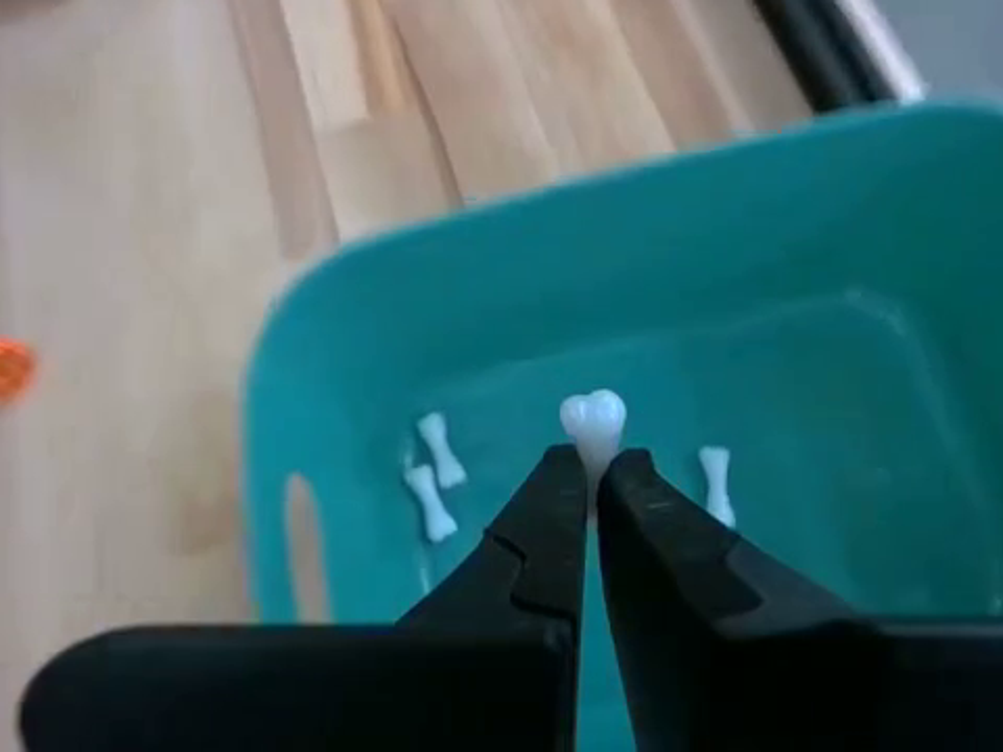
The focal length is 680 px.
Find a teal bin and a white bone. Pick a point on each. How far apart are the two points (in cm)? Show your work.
Teal bin: at (805, 283), depth ≈ 21.9 cm
White bone: at (452, 477), depth ≈ 21.9 cm
Difference across the image ≈ 13.1 cm
Depth difference = 21.9 - 21.9 = 0.0 cm
Distance = √(difference across the image² + depth difference²) = √(13.1² + 0.0²) = 13.1 cm
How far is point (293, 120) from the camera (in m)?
0.277
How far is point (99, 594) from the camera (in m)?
0.226
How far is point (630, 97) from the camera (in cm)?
26.3
